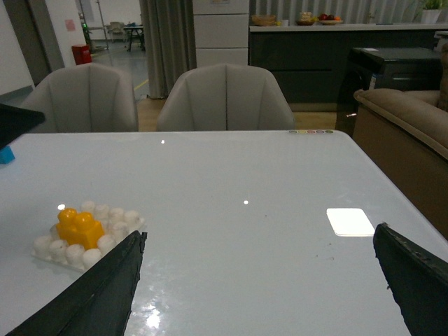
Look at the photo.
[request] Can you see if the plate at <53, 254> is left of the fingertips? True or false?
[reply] true
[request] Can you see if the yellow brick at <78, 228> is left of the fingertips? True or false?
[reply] true
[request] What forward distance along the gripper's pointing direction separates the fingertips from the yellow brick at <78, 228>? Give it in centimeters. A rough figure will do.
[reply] 24 centimeters
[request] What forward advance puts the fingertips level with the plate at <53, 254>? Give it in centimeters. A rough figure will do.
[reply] 22 centimeters
